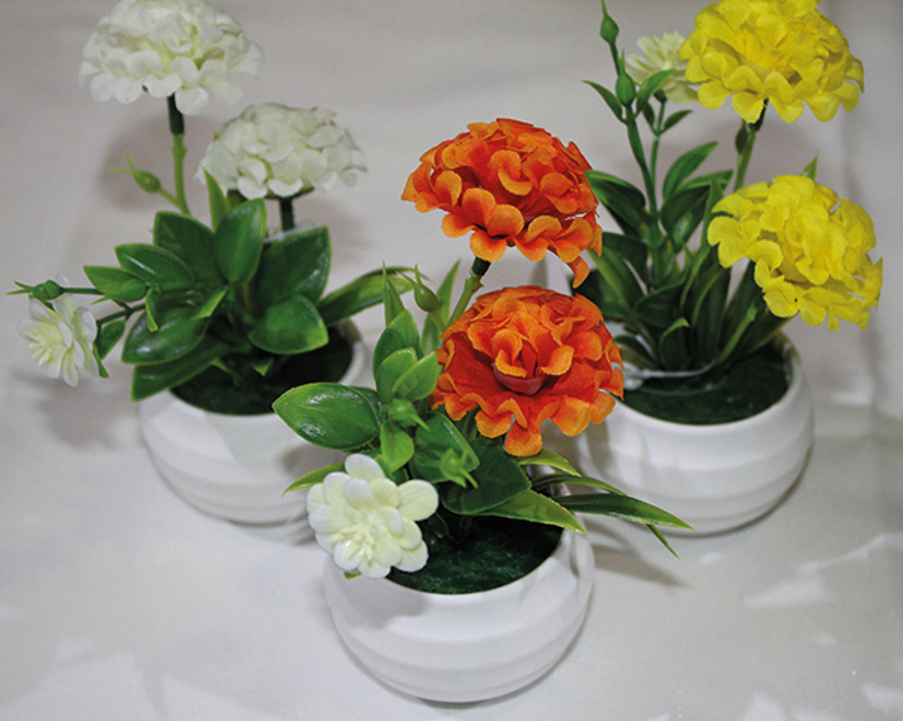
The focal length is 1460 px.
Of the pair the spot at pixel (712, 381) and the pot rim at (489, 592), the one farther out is the spot at pixel (712, 381).
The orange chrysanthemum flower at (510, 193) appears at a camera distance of 0.418 meters.
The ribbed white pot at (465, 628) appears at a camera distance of 0.474 meters.
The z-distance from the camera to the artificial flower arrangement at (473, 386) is 0.431 meters.
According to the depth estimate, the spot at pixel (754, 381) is 0.576 meters from the camera.
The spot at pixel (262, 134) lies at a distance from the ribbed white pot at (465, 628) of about 0.197 meters.
